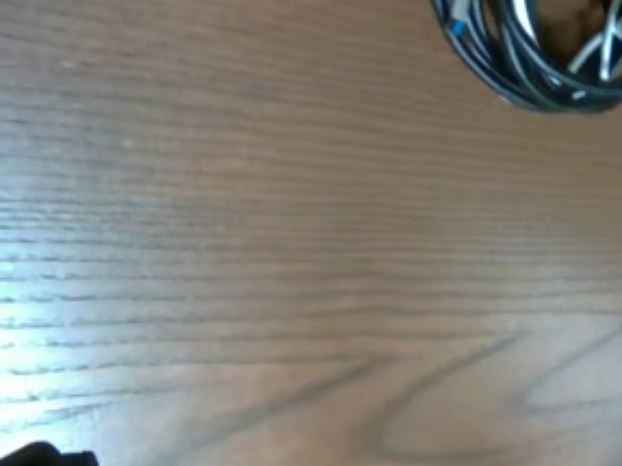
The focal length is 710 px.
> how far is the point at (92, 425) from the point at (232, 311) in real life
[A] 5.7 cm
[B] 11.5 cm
[A]
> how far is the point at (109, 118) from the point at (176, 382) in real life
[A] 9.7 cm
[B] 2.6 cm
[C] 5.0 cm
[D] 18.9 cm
[A]
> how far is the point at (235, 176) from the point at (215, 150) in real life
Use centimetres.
1.1 cm
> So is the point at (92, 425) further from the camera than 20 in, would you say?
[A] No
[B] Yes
[A]
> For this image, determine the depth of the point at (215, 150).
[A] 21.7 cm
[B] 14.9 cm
[A]
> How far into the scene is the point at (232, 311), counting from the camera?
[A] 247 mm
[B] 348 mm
[A]
